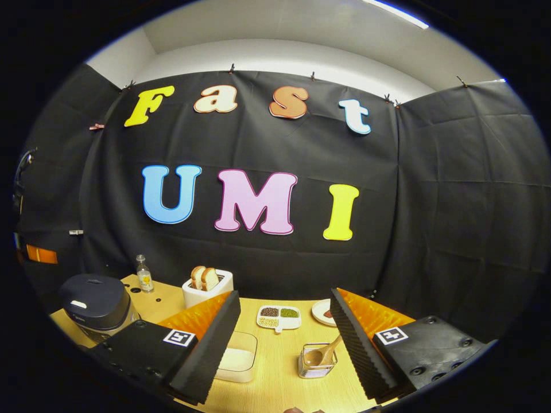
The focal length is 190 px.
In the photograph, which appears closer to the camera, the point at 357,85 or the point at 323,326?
the point at 323,326

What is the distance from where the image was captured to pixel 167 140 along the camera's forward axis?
2.477 feet

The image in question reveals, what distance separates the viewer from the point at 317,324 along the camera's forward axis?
1.687 feet

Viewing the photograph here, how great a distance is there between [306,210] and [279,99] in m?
0.694

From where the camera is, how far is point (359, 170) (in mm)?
887

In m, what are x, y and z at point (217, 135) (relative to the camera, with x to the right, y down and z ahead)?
(-0.284, -0.391, 0.802)

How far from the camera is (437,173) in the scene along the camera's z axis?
0.673 metres

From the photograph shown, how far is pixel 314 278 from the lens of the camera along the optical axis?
33.50 inches

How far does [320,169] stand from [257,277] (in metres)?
0.663

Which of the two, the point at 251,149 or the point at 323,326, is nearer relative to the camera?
the point at 323,326

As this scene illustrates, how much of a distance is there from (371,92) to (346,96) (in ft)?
0.973

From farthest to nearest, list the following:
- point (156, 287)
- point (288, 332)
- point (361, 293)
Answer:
1. point (361, 293)
2. point (156, 287)
3. point (288, 332)

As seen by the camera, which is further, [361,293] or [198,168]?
[361,293]

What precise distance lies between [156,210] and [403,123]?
1562 millimetres

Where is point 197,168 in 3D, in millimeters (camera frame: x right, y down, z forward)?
(-362, -202, 789)

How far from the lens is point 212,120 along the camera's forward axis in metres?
0.796

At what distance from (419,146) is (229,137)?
105.9cm

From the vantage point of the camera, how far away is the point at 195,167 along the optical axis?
0.788 meters

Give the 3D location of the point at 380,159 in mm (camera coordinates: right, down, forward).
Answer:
(595, -313, 905)

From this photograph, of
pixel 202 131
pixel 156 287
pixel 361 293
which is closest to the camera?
pixel 156 287

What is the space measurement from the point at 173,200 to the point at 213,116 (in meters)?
0.511

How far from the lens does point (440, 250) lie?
592 mm

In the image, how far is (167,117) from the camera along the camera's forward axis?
2.417 ft
